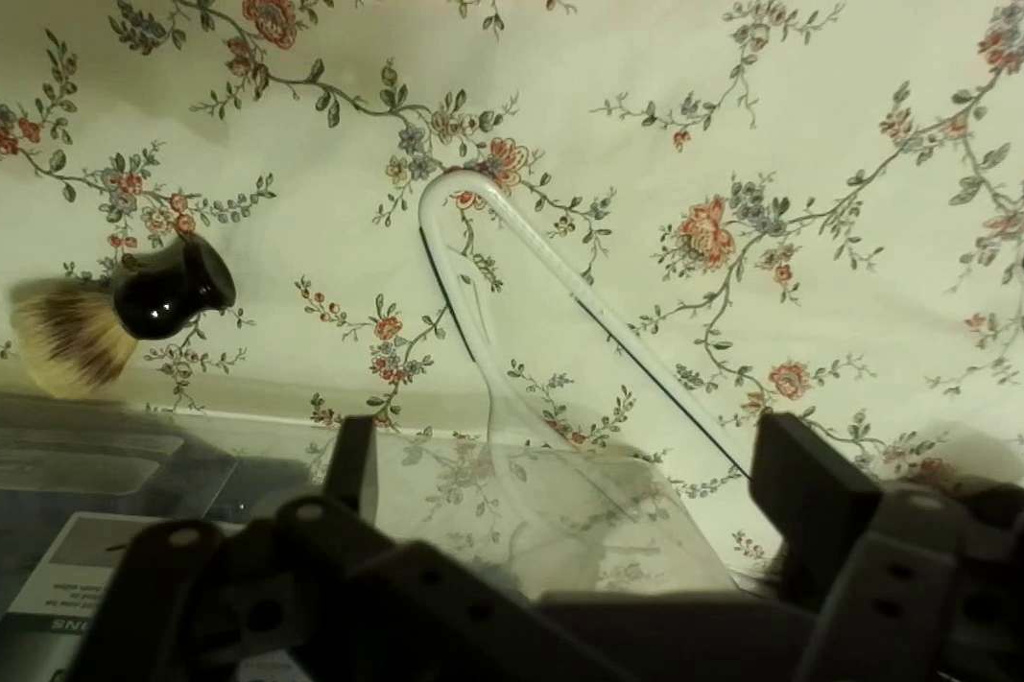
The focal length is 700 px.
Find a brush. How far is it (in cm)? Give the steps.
Position in the image: (82, 322)
Opposite edges: (23, 360), (230, 276)
Size in pixels = sqrt((230 - 23)**2 + (360 - 276)**2) = 223 px
Real size ~ 10.5 cm
Depth = focal length * real size / size in pixels = 700 * 10.5 / 223 = 33.0 cm
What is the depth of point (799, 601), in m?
0.464
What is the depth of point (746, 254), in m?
0.370
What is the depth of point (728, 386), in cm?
41.3
